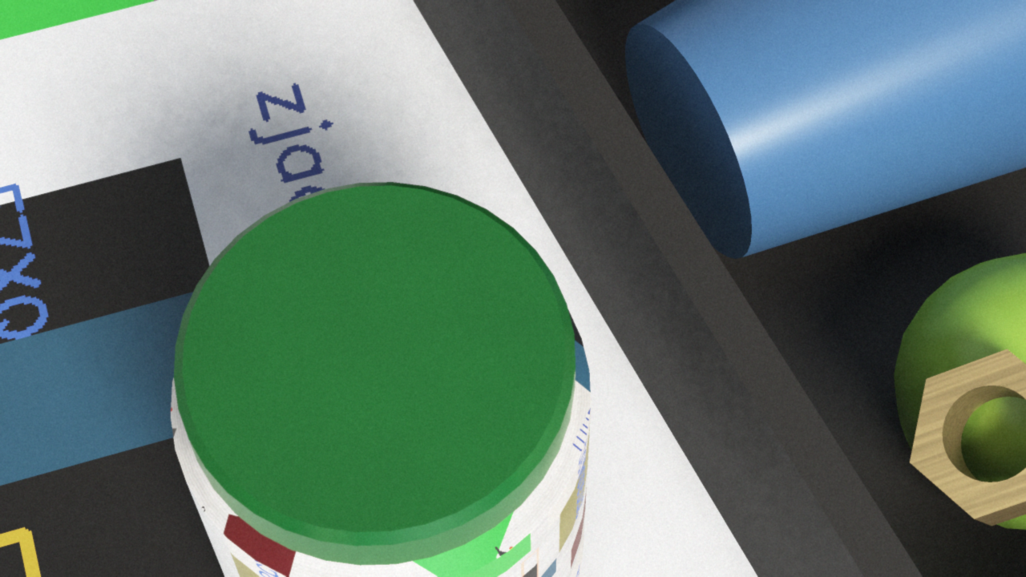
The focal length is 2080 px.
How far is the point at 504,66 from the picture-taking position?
522mm

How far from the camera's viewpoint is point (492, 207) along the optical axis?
55.5cm

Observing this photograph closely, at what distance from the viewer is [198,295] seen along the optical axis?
0.414 metres

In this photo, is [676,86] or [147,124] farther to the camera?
[147,124]

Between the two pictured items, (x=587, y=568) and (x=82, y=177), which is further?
(x=82, y=177)

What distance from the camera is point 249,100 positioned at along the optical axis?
57.1 cm

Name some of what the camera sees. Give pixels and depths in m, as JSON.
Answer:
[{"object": "jar", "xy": [384, 394], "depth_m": 0.404}]

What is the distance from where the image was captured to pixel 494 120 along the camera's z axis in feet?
1.825

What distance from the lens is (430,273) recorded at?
0.416 m

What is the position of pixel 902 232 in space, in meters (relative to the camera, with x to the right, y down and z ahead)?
(0.102, -0.015, 0.547)

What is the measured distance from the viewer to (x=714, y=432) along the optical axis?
0.487 m

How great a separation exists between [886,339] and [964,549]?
0.059 m

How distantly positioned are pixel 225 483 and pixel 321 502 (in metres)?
0.019

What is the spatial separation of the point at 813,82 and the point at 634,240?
0.181 ft

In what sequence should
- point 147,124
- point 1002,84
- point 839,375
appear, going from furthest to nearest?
point 147,124 > point 839,375 > point 1002,84

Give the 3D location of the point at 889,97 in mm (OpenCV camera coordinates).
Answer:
(87, -44, 482)

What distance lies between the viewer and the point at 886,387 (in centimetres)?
52.6

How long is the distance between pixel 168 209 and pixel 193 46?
0.172ft
